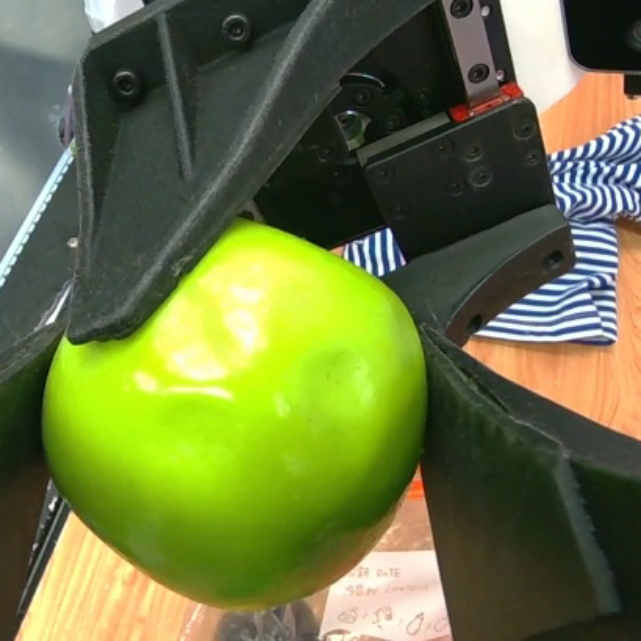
The side of the image the white label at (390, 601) must move toward to reach the apple is the left.
Compared with the apple, the white label is, in distance from the camera, farther.
